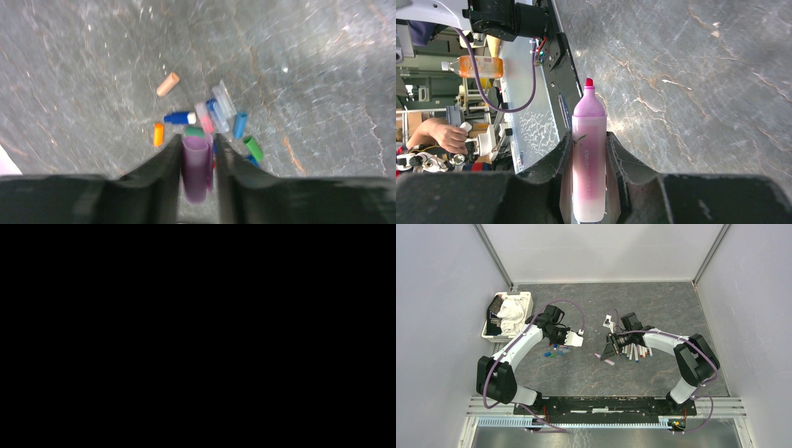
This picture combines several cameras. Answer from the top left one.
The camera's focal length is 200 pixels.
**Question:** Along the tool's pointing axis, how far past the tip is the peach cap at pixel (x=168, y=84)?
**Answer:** 3.7 inches

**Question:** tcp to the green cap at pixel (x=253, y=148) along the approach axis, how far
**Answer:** 1.5 inches

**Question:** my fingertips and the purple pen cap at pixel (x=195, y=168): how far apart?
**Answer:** 1.2 inches

